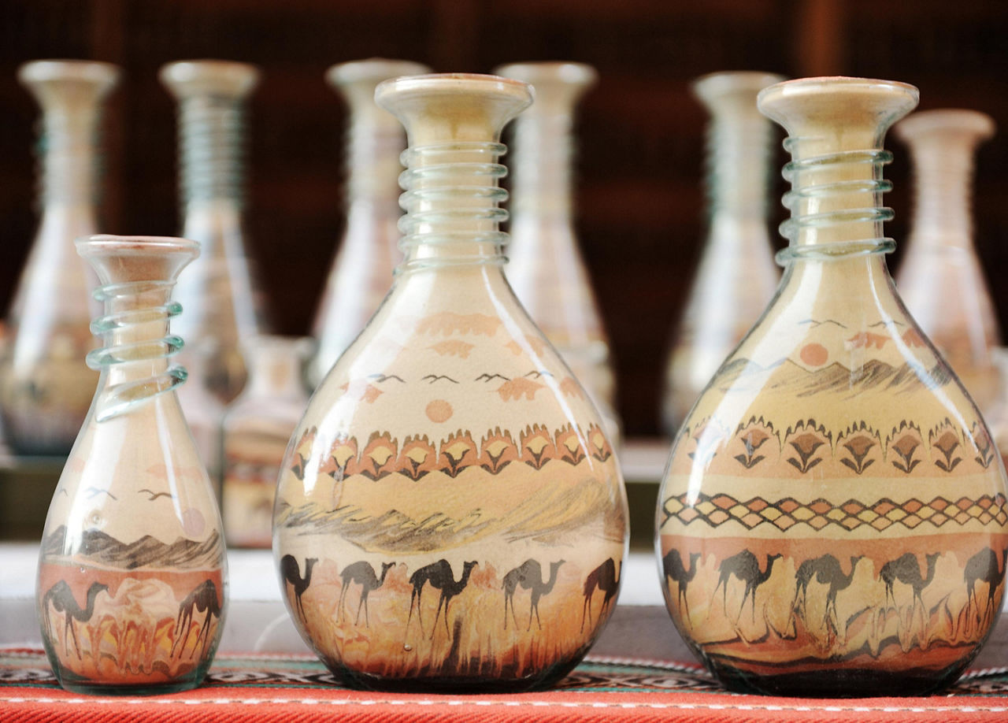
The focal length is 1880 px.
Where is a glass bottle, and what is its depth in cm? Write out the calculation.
Position in the image: (450, 446)
Opposite edges: (450, 689), (454, 74)
Size in the image = √((454 - 450)² + (689 - 74)²) = 615 px
True size ≈ 17.0 cm
Distance from the camera = focal length · true size / size in the image = 1880 · 17.0 / 615 = 52.0 cm
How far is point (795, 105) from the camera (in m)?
0.52
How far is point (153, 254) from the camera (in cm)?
52.3
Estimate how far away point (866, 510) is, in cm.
51.0
